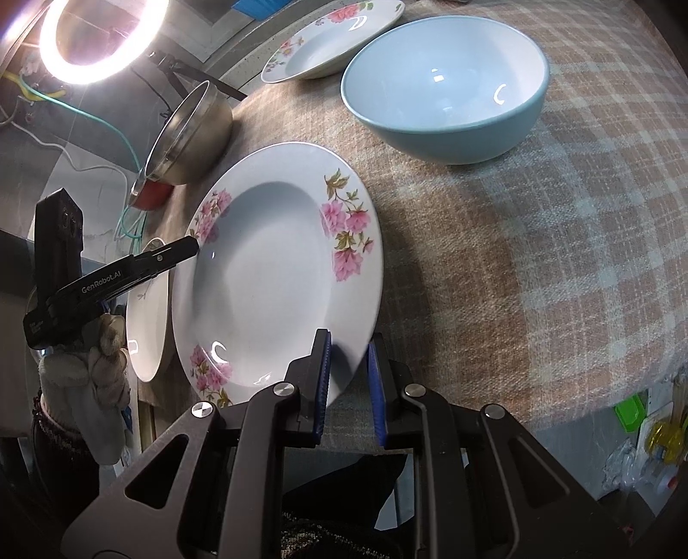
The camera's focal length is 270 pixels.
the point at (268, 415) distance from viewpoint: 6.6cm
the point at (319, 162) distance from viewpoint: 15.2cm
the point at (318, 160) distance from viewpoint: 15.3cm
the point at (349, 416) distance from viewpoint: 13.7cm
